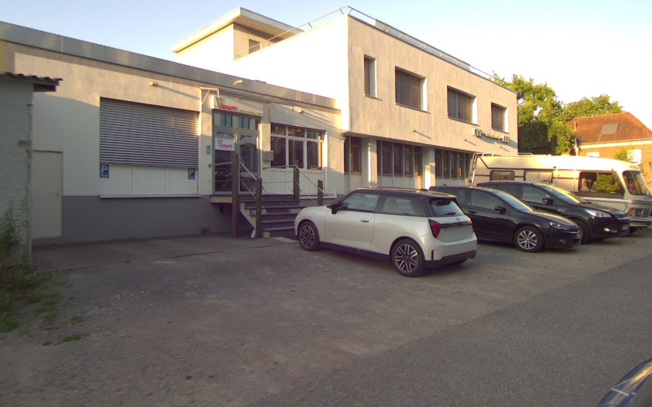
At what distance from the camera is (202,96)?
40.8 ft

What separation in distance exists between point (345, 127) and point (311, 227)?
9071 mm

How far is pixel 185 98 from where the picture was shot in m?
12.0

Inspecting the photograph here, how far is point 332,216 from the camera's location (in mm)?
8593

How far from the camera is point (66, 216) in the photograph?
971cm

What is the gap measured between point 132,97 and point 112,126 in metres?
0.95

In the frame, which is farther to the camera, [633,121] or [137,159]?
[633,121]

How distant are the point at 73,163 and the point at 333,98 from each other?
10130 mm

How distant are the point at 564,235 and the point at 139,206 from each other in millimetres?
10701

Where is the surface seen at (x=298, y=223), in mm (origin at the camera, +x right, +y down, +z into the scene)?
(-642, 423, 9332)

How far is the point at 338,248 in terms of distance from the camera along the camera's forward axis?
8910 millimetres

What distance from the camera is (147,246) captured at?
29.5 feet

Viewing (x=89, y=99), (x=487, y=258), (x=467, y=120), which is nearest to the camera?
(x=487, y=258)

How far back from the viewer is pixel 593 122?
147ft

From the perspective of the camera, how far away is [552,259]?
916 cm

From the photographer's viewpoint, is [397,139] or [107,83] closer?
[107,83]

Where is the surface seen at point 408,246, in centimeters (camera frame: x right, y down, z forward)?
(142, 72, 738)

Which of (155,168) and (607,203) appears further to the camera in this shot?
(607,203)

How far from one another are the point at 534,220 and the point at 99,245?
10.2 meters

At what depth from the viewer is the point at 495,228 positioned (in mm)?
10959

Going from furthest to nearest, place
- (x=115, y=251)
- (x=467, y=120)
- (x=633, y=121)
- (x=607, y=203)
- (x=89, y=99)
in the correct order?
(x=633, y=121) → (x=467, y=120) → (x=607, y=203) → (x=89, y=99) → (x=115, y=251)

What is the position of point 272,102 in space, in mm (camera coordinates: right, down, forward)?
(-1924, -3475, 14569)

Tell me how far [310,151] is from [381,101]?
14.6 feet
